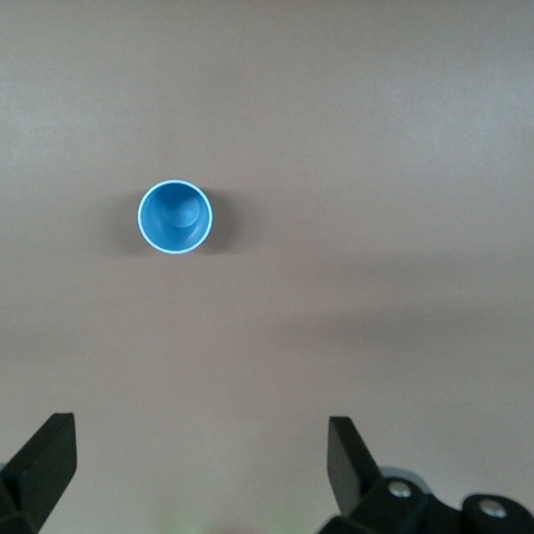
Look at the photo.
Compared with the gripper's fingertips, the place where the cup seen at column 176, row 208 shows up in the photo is higher.
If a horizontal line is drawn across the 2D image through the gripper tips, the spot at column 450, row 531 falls below it.
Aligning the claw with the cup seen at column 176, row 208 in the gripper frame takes 60 mm to the left and 91 mm up.
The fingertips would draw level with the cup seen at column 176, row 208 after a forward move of 405 mm.
